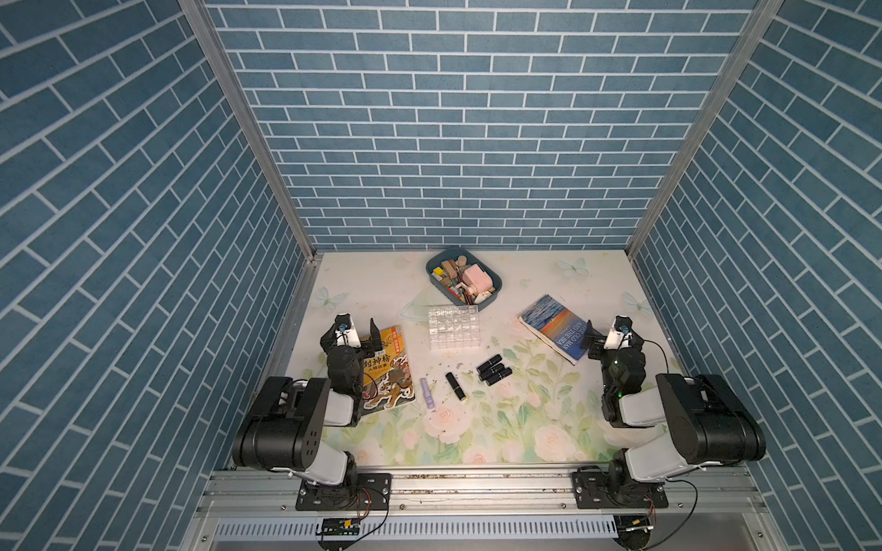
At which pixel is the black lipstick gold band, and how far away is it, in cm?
(460, 393), 89.1 cm
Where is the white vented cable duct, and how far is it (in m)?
(270, 529), 0.710 m
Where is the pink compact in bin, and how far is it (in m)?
(474, 276), 1.068 m
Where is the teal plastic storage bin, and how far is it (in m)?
(459, 274), 1.119 m
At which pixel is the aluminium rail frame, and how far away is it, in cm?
(405, 494), 76.3 cm
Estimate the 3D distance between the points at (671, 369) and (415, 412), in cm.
72.1
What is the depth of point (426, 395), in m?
0.89
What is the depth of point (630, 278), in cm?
117.9
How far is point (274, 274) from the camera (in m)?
1.05
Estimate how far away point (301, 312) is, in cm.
107.8
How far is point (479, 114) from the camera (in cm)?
88.8
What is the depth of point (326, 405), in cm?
51.6
